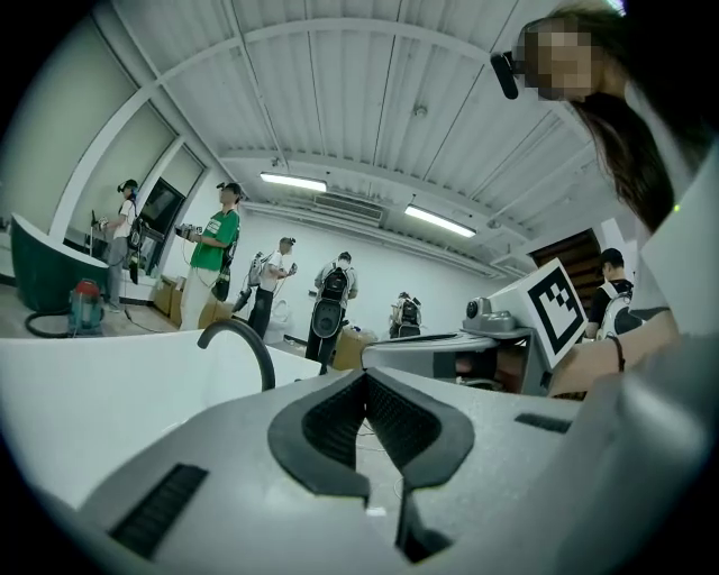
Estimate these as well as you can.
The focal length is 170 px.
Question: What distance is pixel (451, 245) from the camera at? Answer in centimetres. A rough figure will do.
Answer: Estimated at 357 centimetres.

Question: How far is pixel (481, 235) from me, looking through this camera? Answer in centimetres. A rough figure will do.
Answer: Its depth is about 284 centimetres.

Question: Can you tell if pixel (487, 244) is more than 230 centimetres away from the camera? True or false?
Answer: true

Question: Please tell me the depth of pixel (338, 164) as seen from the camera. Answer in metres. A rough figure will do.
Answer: Around 2.12 metres.

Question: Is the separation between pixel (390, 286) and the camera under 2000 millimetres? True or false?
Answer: false

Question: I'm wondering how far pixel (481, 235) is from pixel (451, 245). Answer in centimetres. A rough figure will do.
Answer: Looks like 79 centimetres.

